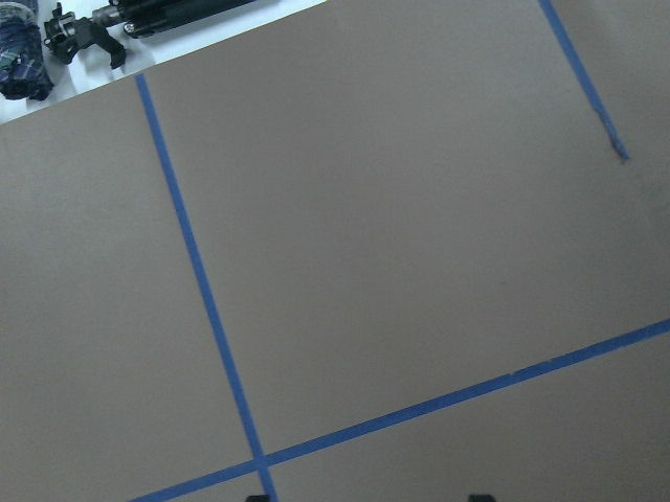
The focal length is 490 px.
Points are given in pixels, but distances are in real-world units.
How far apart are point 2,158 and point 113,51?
0.564ft

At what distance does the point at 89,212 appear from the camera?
0.475 metres

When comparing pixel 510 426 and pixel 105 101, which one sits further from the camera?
pixel 105 101

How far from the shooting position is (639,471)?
39.9 centimetres

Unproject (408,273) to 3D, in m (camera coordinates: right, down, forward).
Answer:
(0.066, 0.018, 0.439)

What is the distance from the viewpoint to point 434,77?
0.463 metres

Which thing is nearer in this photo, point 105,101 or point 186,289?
point 186,289

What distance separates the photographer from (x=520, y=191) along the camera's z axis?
441 millimetres

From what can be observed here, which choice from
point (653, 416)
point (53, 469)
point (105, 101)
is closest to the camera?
point (653, 416)

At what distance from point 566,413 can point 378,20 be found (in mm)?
401

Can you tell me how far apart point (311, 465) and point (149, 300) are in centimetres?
21.1

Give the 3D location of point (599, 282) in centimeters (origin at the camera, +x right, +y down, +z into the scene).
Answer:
(22.9, 2.5, 42.3)

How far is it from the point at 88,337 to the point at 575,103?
1.648 ft

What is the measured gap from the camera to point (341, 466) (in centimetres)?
42.0

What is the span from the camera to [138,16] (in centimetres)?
55.1

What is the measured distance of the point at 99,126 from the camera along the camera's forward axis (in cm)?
48.9

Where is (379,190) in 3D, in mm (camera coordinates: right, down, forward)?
(41, -59, 453)

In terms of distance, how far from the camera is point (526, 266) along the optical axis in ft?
1.414

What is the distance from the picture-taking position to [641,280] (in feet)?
1.379

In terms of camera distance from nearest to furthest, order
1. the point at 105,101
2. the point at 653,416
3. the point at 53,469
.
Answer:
the point at 653,416
the point at 53,469
the point at 105,101

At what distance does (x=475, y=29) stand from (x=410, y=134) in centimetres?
12.1

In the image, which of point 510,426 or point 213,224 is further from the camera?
point 213,224

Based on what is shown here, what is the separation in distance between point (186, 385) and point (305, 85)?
30.5cm
